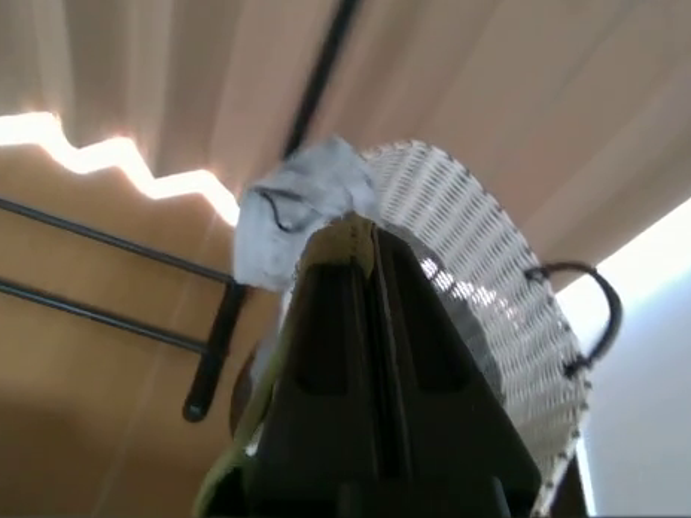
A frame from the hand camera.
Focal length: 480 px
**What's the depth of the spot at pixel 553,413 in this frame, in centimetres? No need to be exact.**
55 centimetres.

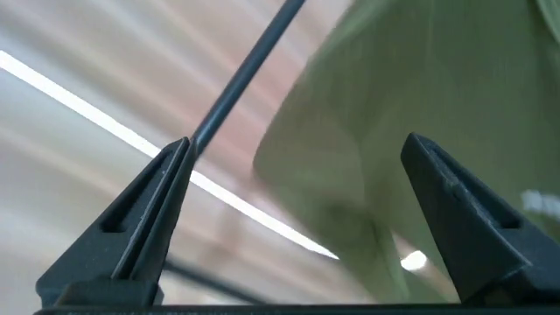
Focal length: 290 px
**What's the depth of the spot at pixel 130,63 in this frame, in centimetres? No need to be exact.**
55 centimetres.

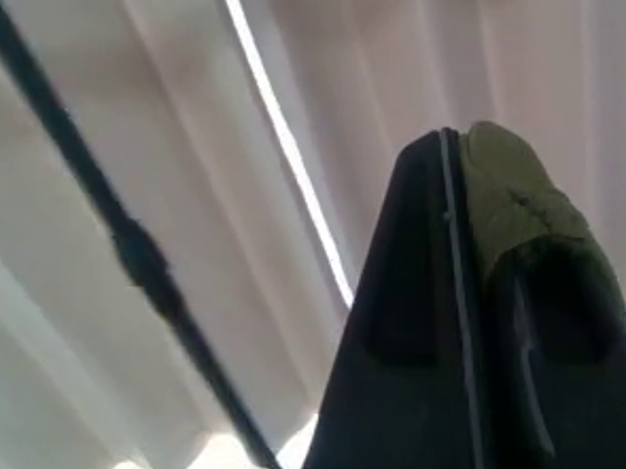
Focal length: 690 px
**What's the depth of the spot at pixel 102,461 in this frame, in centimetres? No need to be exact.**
132 centimetres.

